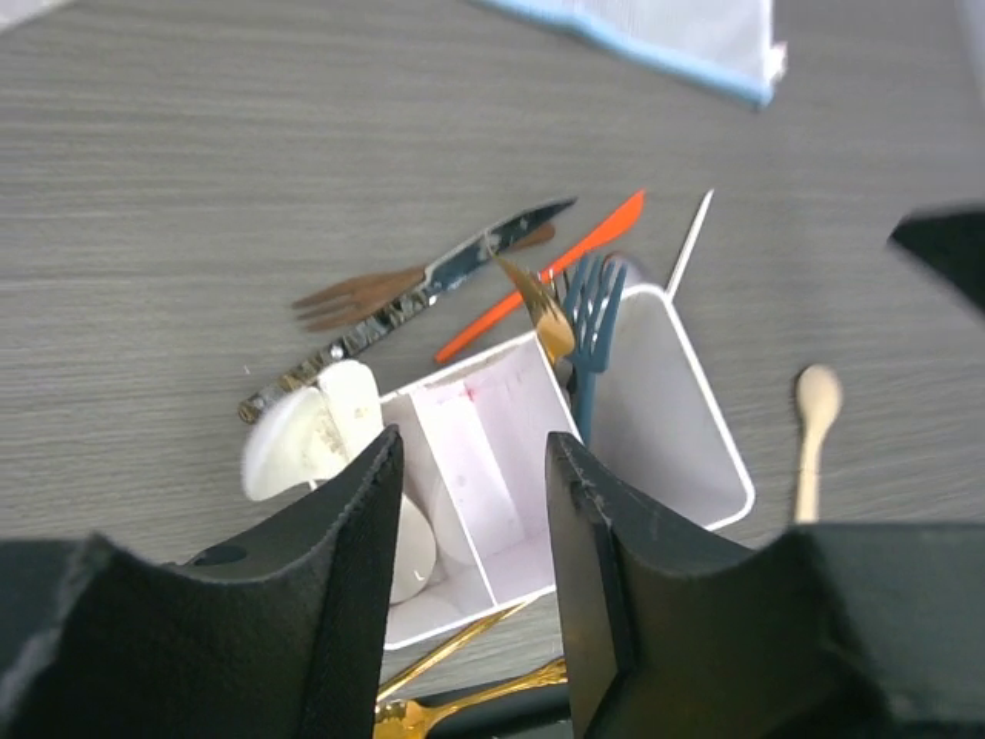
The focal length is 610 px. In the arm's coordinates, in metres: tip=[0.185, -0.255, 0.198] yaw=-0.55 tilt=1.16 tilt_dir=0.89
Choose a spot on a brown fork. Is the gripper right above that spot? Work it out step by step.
Brown fork: pixel (350, 300)
Where the gripper would land: (385, 493)
Offset right in the picture ~ -0.025 m
Offset up in the picture ~ 0.103 m
Picture right, in the arm's axes = (cos(yaw), sin(yaw)) = (cos(-0.55), sin(-0.55)) = (0.853, -0.523)
Picture up, in the arm's axes = (-sin(yaw), cos(yaw)) = (0.523, 0.853)
Move = offset right * picture right + offset up * picture up = -0.025 * (0.853, -0.523) + 0.103 * (0.523, 0.853) = (0.033, 0.101) m
Target = tip + move = (0.185, -0.255) + (0.033, 0.101) = (0.218, -0.154) m
Distance to move = sqrt(0.033**2 + 0.101**2) = 0.106 m
Lined up (within 0.02 m)? 0.106 >= 0.02, so no
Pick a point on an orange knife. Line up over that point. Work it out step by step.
Orange knife: pixel (624, 216)
Where the gripper would land: (385, 493)
Offset right in the picture ~ 0.147 m
Offset up in the picture ~ 0.181 m
Picture right, in the arm's axes = (cos(yaw), sin(yaw)) = (cos(-0.55), sin(-0.55)) = (0.853, -0.523)
Picture up, in the arm's axes = (-sin(yaw), cos(yaw)) = (0.523, 0.853)
Move = offset right * picture right + offset up * picture up = 0.147 * (0.853, -0.523) + 0.181 * (0.523, 0.853) = (0.220, 0.078) m
Target = tip + move = (0.185, -0.255) + (0.220, 0.078) = (0.405, -0.177) m
Distance to move = sqrt(0.220**2 + 0.078**2) = 0.233 m
Already lined up (within 0.02 m)? 0.233 >= 0.02, so no
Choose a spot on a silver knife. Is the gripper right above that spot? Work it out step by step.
Silver knife: pixel (450, 270)
Where the gripper would land: (385, 493)
Offset right in the picture ~ 0.029 m
Offset up in the picture ~ 0.126 m
Picture right, in the arm's axes = (cos(yaw), sin(yaw)) = (cos(-0.55), sin(-0.55)) = (0.853, -0.523)
Picture up, in the arm's axes = (-sin(yaw), cos(yaw)) = (0.523, 0.853)
Move = offset right * picture right + offset up * picture up = 0.029 * (0.853, -0.523) + 0.126 * (0.523, 0.853) = (0.091, 0.092) m
Target = tip + move = (0.185, -0.255) + (0.091, 0.092) = (0.276, -0.163) m
Distance to move = sqrt(0.091**2 + 0.092**2) = 0.129 m
Lined up (within 0.02 m)? 0.129 >= 0.02, so no
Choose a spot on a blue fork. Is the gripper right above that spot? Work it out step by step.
Blue fork: pixel (593, 285)
Where the gripper would land: (385, 493)
Offset right in the picture ~ 0.051 m
Offset up in the picture ~ 0.064 m
Picture right, in the arm's axes = (cos(yaw), sin(yaw)) = (cos(-0.55), sin(-0.55)) = (0.853, -0.523)
Picture up, in the arm's axes = (-sin(yaw), cos(yaw)) = (0.523, 0.853)
Move = offset right * picture right + offset up * picture up = 0.051 * (0.853, -0.523) + 0.064 * (0.523, 0.853) = (0.077, 0.028) m
Target = tip + move = (0.185, -0.255) + (0.077, 0.028) = (0.262, -0.227) m
Distance to move = sqrt(0.077**2 + 0.028**2) = 0.082 m
Lined up (within 0.02 m)? 0.082 >= 0.02, so no
